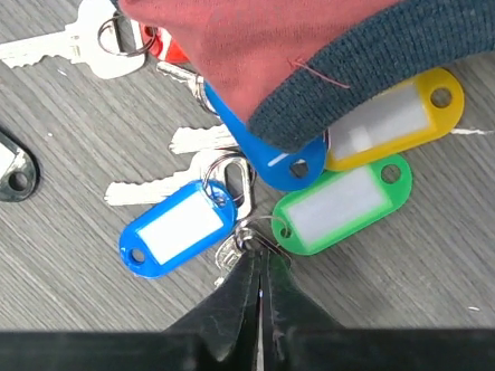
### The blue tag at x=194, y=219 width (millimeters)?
22mm

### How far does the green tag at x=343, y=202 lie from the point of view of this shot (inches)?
5.5in

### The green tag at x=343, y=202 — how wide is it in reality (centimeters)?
2.2cm

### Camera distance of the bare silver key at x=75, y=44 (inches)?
5.6in

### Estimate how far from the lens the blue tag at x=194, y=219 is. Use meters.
0.149m

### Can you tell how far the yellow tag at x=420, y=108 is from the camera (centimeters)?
12.9cm

